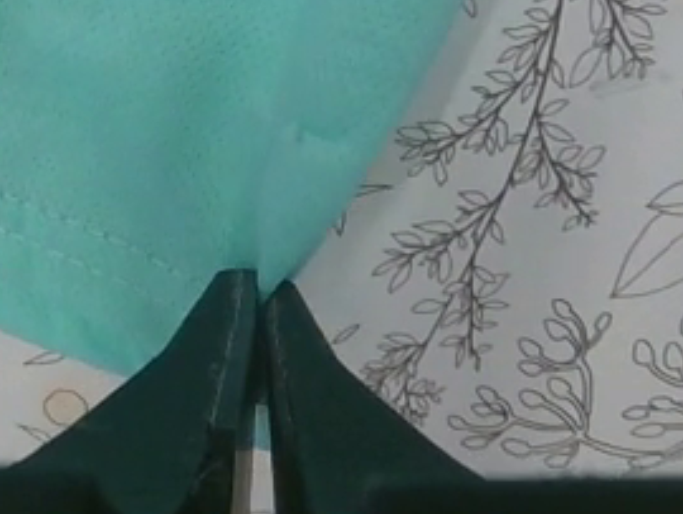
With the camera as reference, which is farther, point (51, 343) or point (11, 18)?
point (51, 343)

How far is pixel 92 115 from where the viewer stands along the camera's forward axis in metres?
0.150

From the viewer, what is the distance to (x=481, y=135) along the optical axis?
6.13 inches

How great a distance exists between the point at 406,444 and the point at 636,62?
0.284 ft

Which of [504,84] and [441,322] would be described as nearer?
[504,84]

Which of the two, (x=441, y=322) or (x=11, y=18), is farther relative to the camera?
(x=441, y=322)

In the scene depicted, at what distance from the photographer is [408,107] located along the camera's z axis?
0.153m

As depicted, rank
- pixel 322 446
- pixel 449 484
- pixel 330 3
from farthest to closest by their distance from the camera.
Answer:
pixel 330 3, pixel 322 446, pixel 449 484

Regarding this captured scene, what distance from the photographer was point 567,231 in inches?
6.50

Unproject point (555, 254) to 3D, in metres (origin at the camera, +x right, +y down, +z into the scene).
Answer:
(0.035, -0.001, 0.167)

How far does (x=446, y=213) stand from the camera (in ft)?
0.534

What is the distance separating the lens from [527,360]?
17.9 cm

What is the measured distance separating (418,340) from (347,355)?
13 millimetres

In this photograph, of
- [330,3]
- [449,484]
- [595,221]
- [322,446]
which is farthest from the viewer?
[595,221]

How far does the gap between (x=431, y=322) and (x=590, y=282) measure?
27mm

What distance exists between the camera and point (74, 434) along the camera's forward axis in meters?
0.087

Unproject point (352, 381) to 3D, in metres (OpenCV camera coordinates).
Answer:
(0.001, 0.012, 0.102)

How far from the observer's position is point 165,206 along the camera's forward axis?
157 mm

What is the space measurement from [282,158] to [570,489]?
0.122m

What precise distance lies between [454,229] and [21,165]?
0.071 meters

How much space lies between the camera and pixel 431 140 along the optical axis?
15.6cm

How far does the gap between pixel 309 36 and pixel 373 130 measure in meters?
0.018

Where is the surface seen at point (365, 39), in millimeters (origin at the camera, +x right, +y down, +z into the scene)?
(3, -32, 144)
